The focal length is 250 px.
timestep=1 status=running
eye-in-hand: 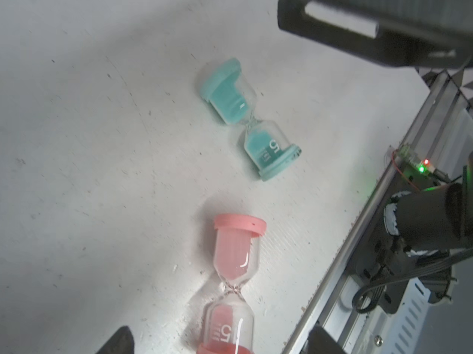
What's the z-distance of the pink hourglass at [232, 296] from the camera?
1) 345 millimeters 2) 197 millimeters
2) 197 millimeters
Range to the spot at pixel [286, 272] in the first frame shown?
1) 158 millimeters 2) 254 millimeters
2) 254 millimeters
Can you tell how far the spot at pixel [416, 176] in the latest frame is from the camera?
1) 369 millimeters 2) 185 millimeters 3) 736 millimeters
1) 369 millimeters
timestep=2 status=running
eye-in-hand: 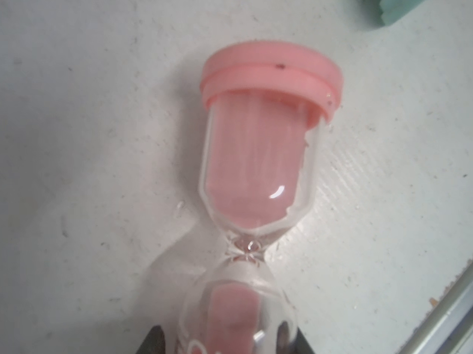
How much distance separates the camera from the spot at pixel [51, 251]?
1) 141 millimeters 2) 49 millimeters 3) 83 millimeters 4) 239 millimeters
3) 83 millimeters
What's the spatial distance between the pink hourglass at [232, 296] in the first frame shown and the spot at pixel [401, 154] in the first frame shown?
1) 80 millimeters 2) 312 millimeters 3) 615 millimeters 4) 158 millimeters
2) 312 millimeters
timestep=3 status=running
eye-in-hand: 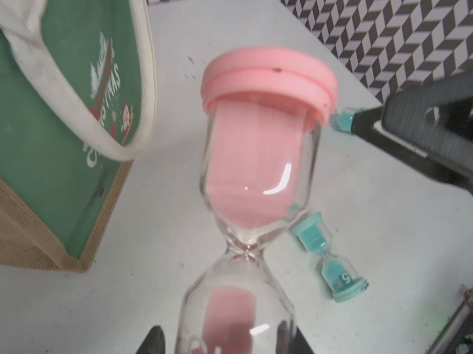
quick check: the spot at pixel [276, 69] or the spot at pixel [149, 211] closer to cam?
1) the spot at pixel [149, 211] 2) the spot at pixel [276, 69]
2) the spot at pixel [276, 69]
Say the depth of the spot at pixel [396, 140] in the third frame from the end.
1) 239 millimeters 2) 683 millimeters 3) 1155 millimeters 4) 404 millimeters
4) 404 millimeters
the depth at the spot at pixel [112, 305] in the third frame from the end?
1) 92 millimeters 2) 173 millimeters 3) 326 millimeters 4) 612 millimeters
2) 173 millimeters
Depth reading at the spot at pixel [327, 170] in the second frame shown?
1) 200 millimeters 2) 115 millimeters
2) 115 millimeters
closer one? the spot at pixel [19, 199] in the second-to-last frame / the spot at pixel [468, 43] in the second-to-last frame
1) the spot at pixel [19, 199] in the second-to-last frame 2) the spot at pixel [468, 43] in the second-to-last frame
1) the spot at pixel [19, 199] in the second-to-last frame
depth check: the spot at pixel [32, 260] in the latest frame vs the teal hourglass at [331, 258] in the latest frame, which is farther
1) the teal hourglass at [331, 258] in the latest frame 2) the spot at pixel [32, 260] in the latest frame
1) the teal hourglass at [331, 258] in the latest frame
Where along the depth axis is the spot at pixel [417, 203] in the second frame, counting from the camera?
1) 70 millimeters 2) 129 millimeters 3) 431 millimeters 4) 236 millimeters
2) 129 millimeters
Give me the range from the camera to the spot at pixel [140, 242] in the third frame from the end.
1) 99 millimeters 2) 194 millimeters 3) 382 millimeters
2) 194 millimeters
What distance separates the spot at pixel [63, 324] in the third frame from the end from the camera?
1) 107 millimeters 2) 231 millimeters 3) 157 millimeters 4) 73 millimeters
3) 157 millimeters
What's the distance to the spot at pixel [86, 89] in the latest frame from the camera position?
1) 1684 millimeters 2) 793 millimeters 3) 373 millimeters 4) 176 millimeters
4) 176 millimeters
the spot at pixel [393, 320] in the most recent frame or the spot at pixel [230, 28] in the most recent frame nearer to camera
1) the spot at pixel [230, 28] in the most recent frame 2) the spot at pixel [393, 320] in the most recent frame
2) the spot at pixel [393, 320] in the most recent frame
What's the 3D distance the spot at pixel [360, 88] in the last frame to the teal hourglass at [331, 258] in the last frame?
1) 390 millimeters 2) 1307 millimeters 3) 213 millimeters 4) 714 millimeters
1) 390 millimeters
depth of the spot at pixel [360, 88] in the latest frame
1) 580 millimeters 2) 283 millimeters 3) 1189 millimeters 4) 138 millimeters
1) 580 millimeters
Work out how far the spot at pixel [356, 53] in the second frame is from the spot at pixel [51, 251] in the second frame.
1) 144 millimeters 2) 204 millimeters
1) 144 millimeters
